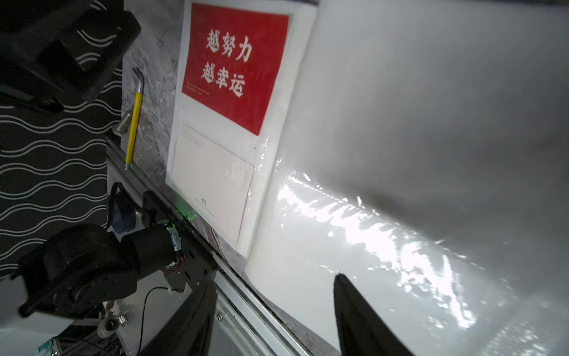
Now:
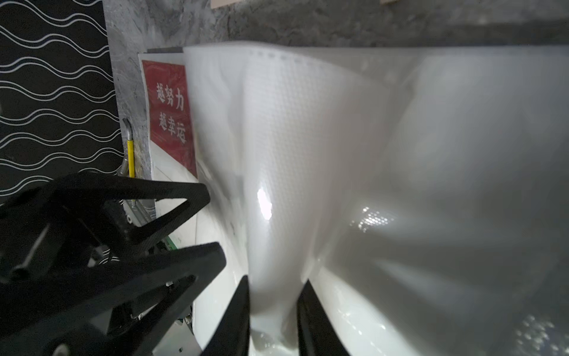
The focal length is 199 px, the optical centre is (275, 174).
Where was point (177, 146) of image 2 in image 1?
[227, 100]
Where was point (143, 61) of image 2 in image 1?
[194, 5]
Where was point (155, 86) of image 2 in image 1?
[206, 33]
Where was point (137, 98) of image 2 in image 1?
[163, 47]
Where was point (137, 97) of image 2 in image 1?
[164, 45]
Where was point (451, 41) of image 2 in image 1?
out of view
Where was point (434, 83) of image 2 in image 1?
out of view
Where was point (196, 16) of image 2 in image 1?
out of view
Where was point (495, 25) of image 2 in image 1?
out of view
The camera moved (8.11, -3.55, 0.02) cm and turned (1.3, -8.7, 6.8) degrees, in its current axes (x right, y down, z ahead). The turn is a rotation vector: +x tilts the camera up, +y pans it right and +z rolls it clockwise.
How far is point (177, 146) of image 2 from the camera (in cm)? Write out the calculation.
Match in image 1: (227, 100)
Lens distortion: small
Corrected for the turn = (227, 100) rotated by (-1.3, 8.7, -6.8) degrees = (250, 111)
Shift in x = 250 - 177 = 73 px
Pixels from centre = 250 - 275 = -25 px
Depth = (focal length × move right - pixels from centre × move ahead) / shift = (199 × 8.11 - (-25) × 0.02) / 73 = (1613.89 - (-0.5)) / 73 = 1614.39 / 73 = 22.1 cm
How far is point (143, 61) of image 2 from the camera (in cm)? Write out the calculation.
Match in image 1: (194, 5)
Lens distortion: small, but non-square pixels can throw off triangulation
Depth ≈ 24.0 cm
